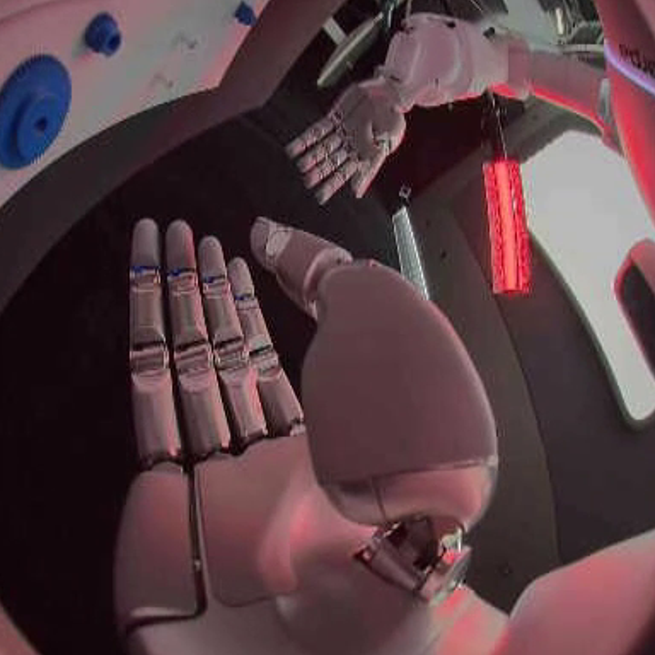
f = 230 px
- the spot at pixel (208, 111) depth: 31.4 cm
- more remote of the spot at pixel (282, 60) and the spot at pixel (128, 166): The spot at pixel (282, 60)
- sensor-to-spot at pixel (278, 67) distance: 43.3 cm
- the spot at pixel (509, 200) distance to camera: 56.6 cm
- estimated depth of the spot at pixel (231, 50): 21.2 cm
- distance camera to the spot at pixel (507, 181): 55.5 cm
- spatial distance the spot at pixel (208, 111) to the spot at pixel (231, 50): 13.2 cm
